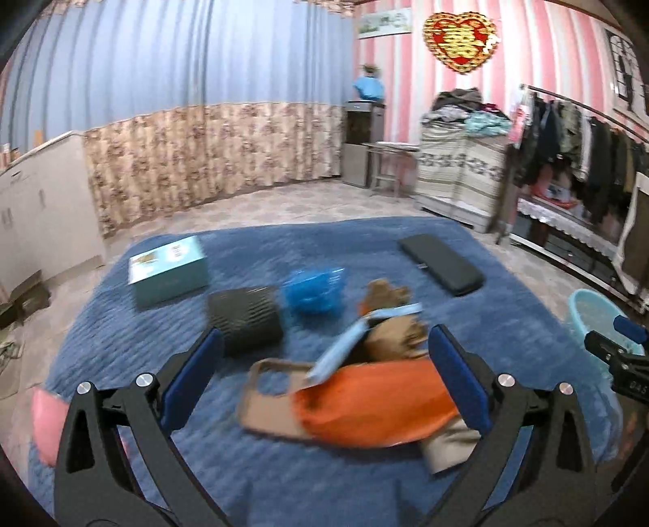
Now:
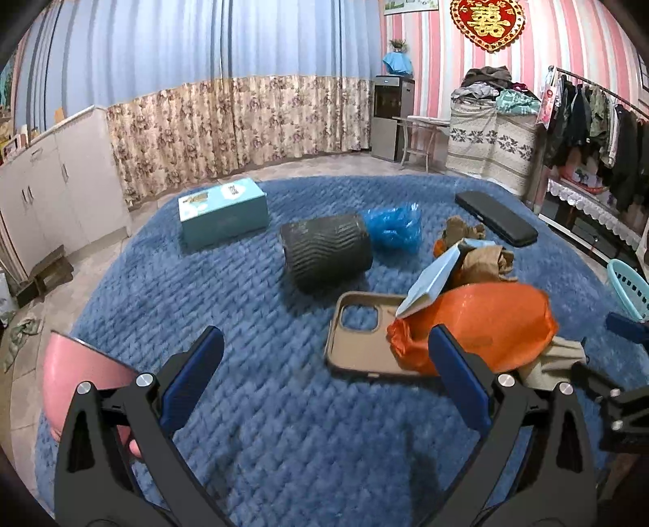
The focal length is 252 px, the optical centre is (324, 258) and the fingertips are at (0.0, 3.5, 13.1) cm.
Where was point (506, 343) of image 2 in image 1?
[398, 420]
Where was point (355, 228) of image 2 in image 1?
[267, 303]
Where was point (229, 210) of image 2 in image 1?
[172, 272]
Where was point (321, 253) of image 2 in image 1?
[237, 327]
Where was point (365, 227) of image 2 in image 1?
[282, 298]
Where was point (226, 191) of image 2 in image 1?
[170, 253]
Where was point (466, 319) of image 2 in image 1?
[357, 397]
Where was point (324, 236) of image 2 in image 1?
[240, 311]
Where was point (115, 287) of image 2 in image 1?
[82, 338]
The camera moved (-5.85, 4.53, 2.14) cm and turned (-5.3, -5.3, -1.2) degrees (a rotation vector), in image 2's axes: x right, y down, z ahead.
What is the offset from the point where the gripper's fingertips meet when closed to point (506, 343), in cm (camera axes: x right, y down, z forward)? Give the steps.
Same point in image 1: (398, 420)
Lens distortion: too large to triangulate
Depth ~ 12.9 cm
Right of the camera ~ 12.3 cm
Down from the camera ~ 5.7 cm
Offset = (right, down, depth) - fingertips = (12.3, 5.7, 12.9) - (0.0, 3.5, 13.1) = (12.3, 2.2, -0.2) cm
Between the fingers? no
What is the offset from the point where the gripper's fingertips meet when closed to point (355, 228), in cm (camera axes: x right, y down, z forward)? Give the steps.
Same point in image 1: (267, 303)
Lens distortion: small
Corrected for the turn = (267, 303) rotated by (5.3, 5.3, 1.2) degrees = (291, 278)
Disparity in x = 291 - 355 = -64 px
Pixels from centre = 291 - 324 = -33 px
Depth = (focal length * move right - pixels from centre * move ahead) / disparity = (252 * (-5.85) - (-33) * 2.14) / (-64) = (-1474.2 - (-70.62)) / (-64) = -1403.58 / (-64) = 21.9 cm
Right of the camera = (x - centre x) * depth / focal length = (355 - 324) * 21.9 / 252 = 2.7 cm
Down from the camera = (y - centre y) * depth / focal length = (228 - 258) * 21.9 / 252 = -2.6 cm
Offset = (right, down, depth) - fingertips = (2.7, -2.6, 21.9) - (0.0, 3.5, 13.1) = (2.7, -6.1, 8.8) cm
Between the fingers? no
